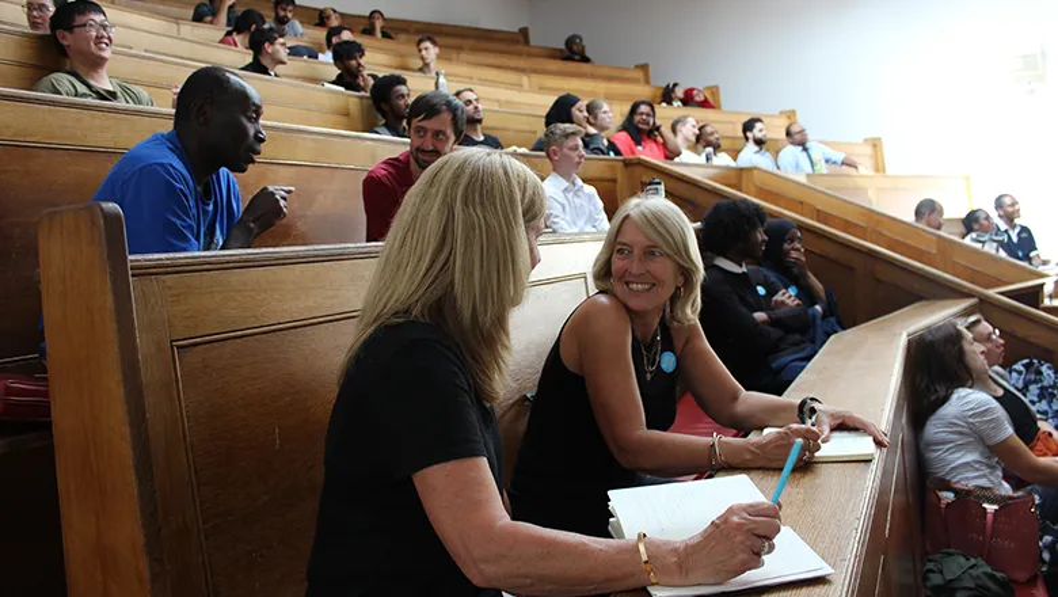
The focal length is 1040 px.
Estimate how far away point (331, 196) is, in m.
3.215
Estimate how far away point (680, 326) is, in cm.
221.8
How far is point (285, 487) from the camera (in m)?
1.685
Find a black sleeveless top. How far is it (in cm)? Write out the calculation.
Position in the image: (579, 445)
Opposite edges: (528, 521), (663, 323)
Size in the image = sqrt((663 - 528)**2 + (521 - 323)**2) = 240 px
Physical size ~ 46.2 cm
Distance from the camera = focal length * physical size / size in the image = 1040 * 46.2 / 240 = 200.2 cm
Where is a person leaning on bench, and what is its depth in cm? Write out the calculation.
Position in the image: (644, 386)
Opposite edges: (577, 532), (693, 234)
Size in the image = sqrt((693 - 577)**2 + (532 - 234)**2) = 320 px
Physical size ~ 62.0 cm
Distance from the camera = focal length * physical size / size in the image = 1040 * 62.0 / 320 = 201.5 cm
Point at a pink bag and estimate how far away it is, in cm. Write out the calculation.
Position in the image: (985, 528)
Opposite edges: (927, 504), (1038, 548)
Size in the image = sqrt((1038 - 927)**2 + (548 - 504)**2) = 119 px
Physical size ~ 29.6 cm
Distance from the camera = focal length * physical size / size in the image = 1040 * 29.6 / 119 = 258.7 cm
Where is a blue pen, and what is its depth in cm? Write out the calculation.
Position in the image: (787, 470)
Opposite edges: (773, 502), (799, 440)
Size in the image = sqrt((799 - 773)**2 + (502 - 440)**2) = 67 px
Physical size ~ 11.2 cm
Distance from the camera = focal length * physical size / size in the image = 1040 * 11.2 / 67 = 173.9 cm
